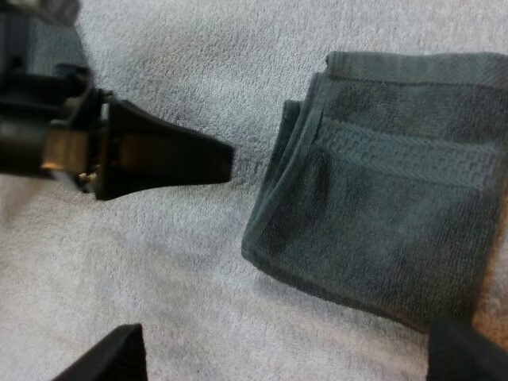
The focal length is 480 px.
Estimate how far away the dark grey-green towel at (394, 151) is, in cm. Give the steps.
Physical size ≈ 16.1 cm
Edges: (349, 306), (423, 56)
Apparent size = √((423 − 349)² + (306 − 56)²) = 261 px
Depth = focal length × physical size / apparent size = 480 × 16.1 / 261 = 29.6 cm
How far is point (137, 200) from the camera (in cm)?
41.4
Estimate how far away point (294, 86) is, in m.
0.364
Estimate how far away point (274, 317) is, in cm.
33.6
